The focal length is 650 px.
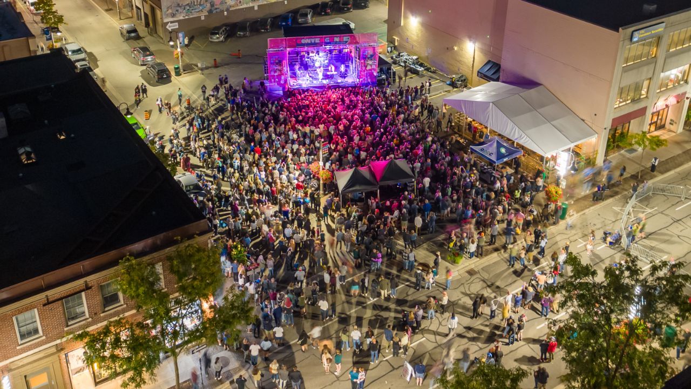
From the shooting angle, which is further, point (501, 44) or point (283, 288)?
point (501, 44)

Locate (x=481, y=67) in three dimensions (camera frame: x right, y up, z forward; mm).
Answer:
(10925, 10186, 52375)

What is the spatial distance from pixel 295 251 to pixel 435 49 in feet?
101

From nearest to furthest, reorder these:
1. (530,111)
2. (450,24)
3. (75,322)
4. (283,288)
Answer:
(75,322) → (283,288) → (530,111) → (450,24)

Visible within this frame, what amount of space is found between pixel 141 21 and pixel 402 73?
30.9 meters

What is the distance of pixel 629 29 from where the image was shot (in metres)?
40.5

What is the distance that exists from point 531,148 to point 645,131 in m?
8.76

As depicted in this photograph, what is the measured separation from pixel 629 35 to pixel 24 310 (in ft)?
121

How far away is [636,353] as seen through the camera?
2056cm

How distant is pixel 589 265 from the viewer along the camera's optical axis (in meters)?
22.0

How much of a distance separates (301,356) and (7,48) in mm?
36323

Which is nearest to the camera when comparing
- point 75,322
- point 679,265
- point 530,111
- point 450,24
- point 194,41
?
point 679,265

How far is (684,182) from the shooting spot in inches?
1651

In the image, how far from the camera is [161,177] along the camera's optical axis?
97.9 ft

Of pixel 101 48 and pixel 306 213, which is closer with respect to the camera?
pixel 306 213

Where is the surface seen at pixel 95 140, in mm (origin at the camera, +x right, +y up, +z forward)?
(-12626, 2738, 32844)

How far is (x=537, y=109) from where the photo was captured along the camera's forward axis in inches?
1742

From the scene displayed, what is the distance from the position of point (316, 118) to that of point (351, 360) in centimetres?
2212

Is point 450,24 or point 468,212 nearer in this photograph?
point 468,212

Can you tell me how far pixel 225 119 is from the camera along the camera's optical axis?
5016cm

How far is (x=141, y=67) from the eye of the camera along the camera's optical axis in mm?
59969

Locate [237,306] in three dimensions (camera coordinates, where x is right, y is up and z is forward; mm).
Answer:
(-4220, -4346, 25375)

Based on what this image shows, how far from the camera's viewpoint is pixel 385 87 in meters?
54.7
